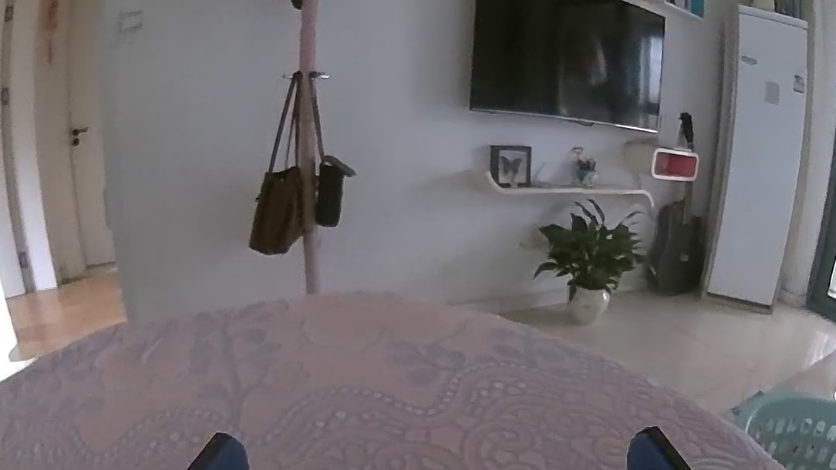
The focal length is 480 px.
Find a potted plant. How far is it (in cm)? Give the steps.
Pixel: (594, 255)
Endpoints: (549, 224), (621, 277)
Size in the image = sqrt((621 - 549)^2 + (277 - 224)^2) = 89 px
True size ≈ 38.9 cm
Depth = focal length * true size / size in the image = 480 * 38.9 / 89 = 209.8 cm
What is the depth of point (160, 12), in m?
1.153
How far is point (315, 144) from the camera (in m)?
1.380
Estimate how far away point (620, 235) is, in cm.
195.6
